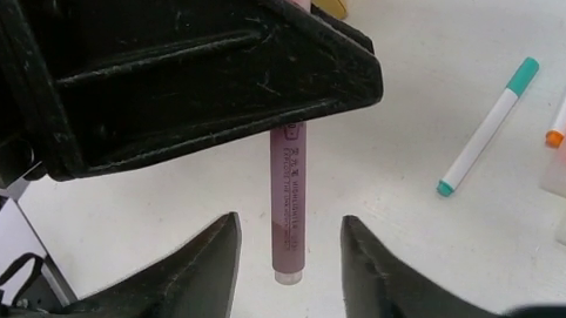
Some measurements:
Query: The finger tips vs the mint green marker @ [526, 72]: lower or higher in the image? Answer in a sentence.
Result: The finger tips are lower in the image.
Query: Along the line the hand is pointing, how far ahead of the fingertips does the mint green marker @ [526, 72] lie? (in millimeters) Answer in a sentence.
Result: For the fingertips to be even with the mint green marker @ [526, 72], the arm must advance 198 mm.
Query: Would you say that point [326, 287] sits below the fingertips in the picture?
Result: Yes.
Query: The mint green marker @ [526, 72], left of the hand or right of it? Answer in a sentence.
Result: From the hand's current position, the mint green marker @ [526, 72] is to the right.
